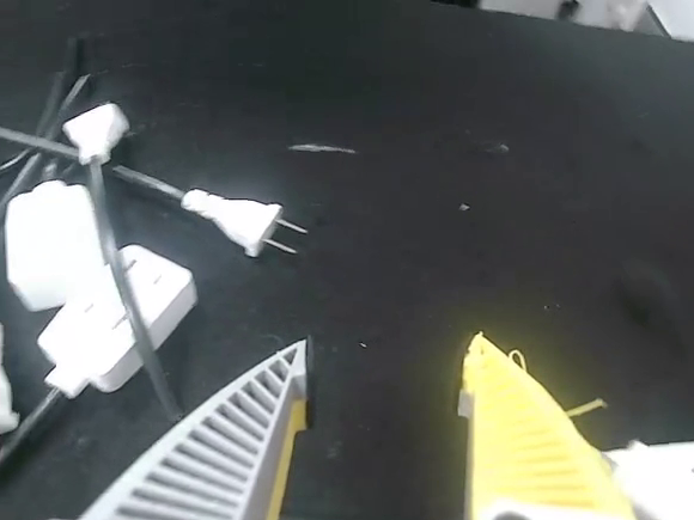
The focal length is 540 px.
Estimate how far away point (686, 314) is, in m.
0.257
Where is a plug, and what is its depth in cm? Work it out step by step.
Pixel: (96, 130)
Edges: (77, 146), (127, 121)
Size in pixels = √((127 − 77)² + (146 − 121)²) = 56 px
Actual size ≈ 2.5 cm
Distance from the camera = focal length × actual size ÷ size in pixels = 540 × 2.5 ÷ 56 = 24.1 cm
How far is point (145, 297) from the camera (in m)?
0.190
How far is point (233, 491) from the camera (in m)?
0.084
